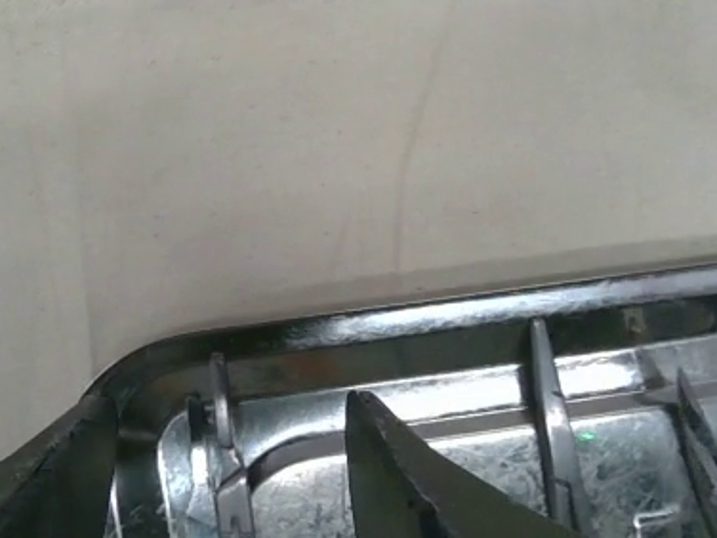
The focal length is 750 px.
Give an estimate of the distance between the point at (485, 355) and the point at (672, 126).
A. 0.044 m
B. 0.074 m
B
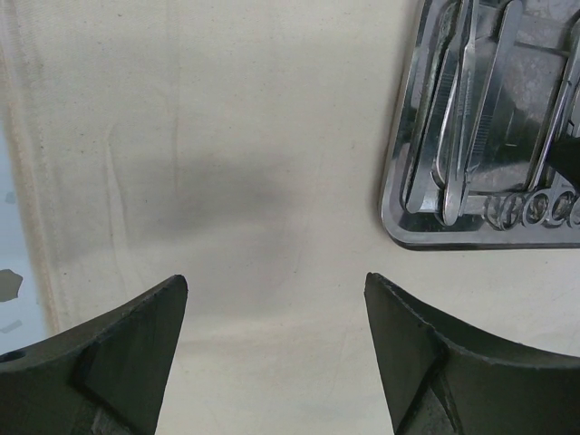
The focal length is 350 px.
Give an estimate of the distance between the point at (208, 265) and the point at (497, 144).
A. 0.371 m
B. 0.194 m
B
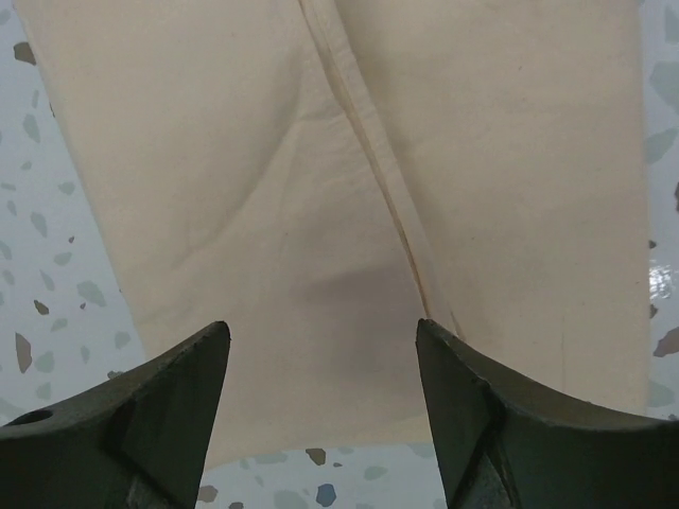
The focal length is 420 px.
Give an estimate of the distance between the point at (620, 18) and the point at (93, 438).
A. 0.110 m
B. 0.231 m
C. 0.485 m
B
